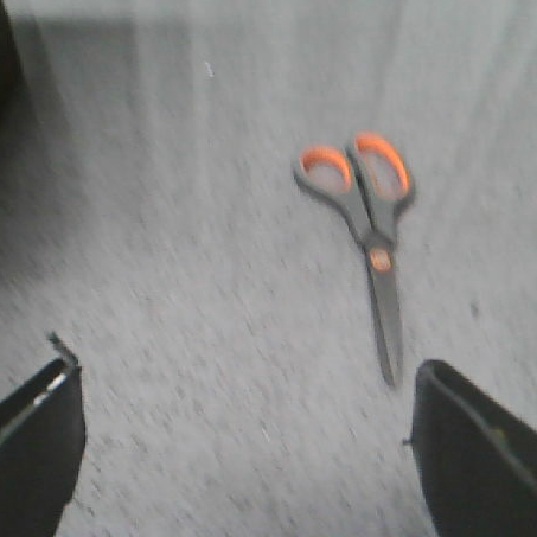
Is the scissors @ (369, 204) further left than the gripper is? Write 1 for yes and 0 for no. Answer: 0
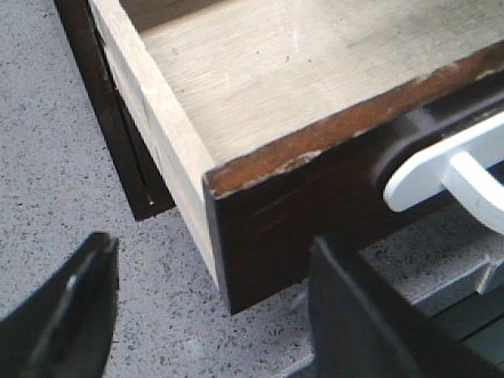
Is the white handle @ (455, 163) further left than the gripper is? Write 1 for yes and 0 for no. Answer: 0
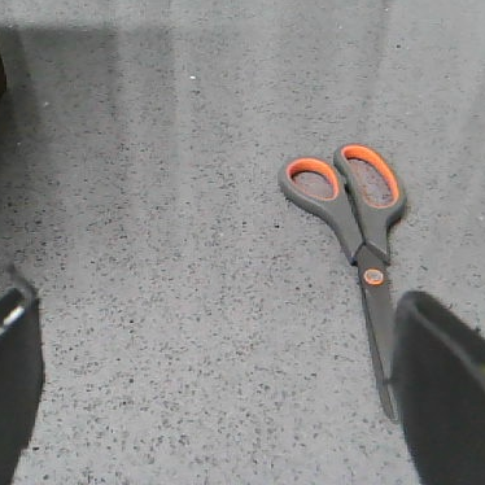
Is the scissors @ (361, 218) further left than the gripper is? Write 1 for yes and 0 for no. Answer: 0
